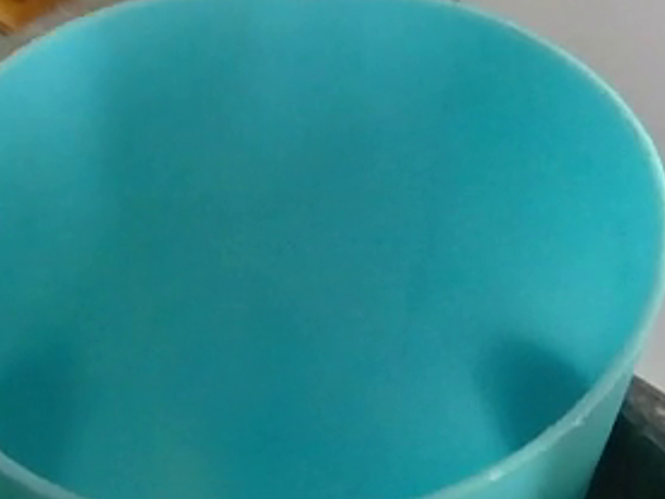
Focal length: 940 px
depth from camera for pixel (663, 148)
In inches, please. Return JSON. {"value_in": 31}
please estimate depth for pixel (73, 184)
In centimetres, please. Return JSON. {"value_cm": 13}
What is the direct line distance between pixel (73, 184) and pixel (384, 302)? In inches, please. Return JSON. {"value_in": 2}
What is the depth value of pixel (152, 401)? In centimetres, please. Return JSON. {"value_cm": 15}
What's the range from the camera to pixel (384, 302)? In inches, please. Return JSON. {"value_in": 6}
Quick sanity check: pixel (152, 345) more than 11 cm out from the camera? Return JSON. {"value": true}
